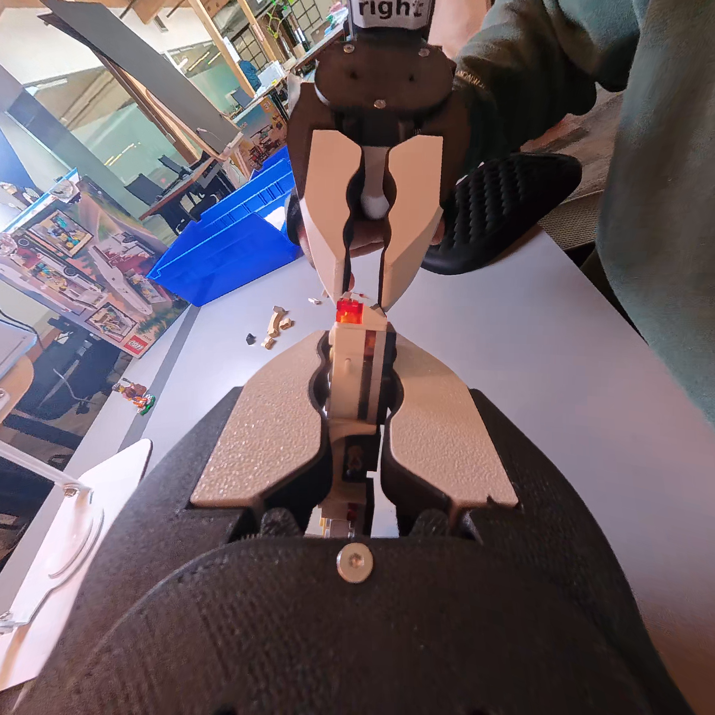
Input: Need to know the nearer one: the toy box at x=89, y=270 or the spot at x=108, y=391.
Output: The toy box at x=89, y=270.
Input: Does the gap between the lens and the grey table at x=503, y=348 exceed 100 mm? Yes or no?
Output: Yes.
Input: Can you estimate how far the toy box at x=89, y=270 is from the spot at x=216, y=336?
Output: 282 mm.
